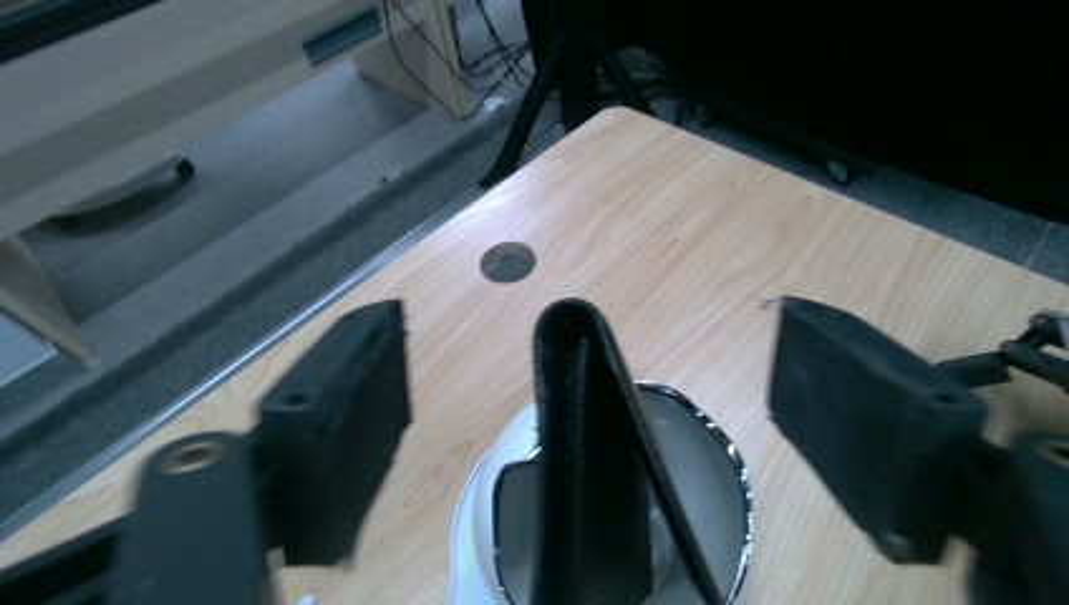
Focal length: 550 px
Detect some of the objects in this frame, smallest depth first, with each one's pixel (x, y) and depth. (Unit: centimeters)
- beige desk: [687, 245]; 47.3 cm
- beige desk: [86, 117]; 102.9 cm
- black tripod: [573, 56]; 134.1 cm

